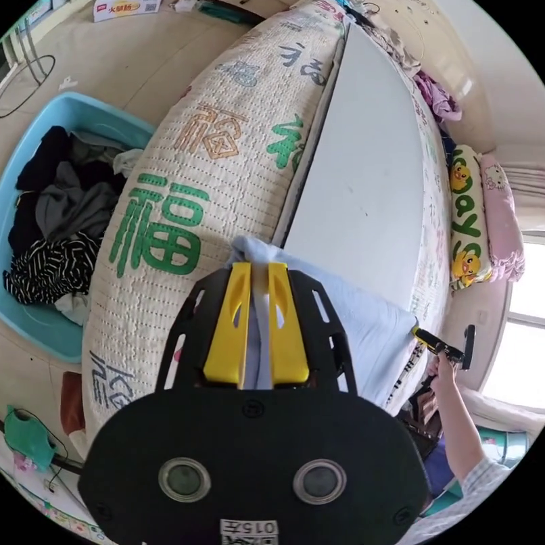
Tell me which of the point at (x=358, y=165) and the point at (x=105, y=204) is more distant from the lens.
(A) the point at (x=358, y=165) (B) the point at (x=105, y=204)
B
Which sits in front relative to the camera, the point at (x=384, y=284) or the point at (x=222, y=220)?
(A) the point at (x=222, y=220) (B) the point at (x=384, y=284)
A
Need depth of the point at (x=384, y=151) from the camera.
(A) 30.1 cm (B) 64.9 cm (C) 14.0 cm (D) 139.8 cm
A
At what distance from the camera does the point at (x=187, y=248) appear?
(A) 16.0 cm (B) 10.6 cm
A
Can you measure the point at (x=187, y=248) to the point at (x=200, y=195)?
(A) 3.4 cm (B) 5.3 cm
B
